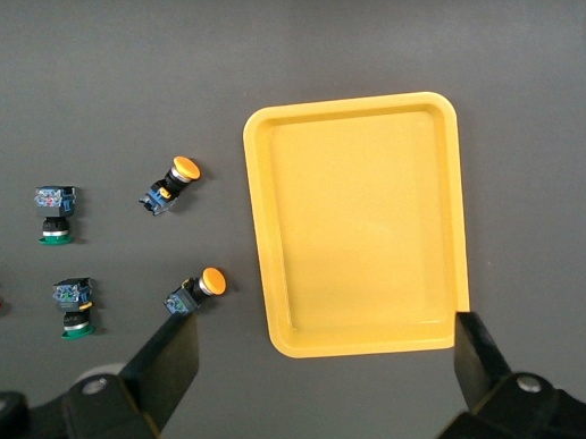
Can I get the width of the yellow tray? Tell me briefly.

266 mm or so.

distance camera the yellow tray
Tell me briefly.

Roughly 585 mm from the viewpoint.

